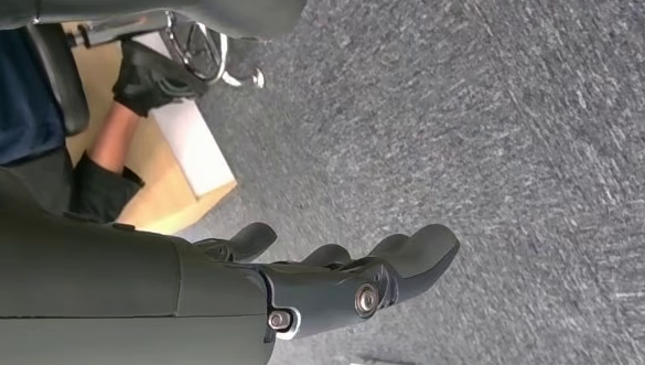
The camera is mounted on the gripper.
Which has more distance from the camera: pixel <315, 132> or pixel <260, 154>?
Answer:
pixel <260, 154>
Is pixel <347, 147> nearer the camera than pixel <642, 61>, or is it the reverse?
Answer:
pixel <642, 61>
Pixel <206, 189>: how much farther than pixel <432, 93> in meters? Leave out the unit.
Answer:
0.90
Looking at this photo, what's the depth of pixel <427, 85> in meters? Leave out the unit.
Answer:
0.95
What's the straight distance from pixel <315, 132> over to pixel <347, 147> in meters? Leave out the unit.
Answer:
0.13
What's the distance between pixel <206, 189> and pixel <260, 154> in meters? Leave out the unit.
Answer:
0.36
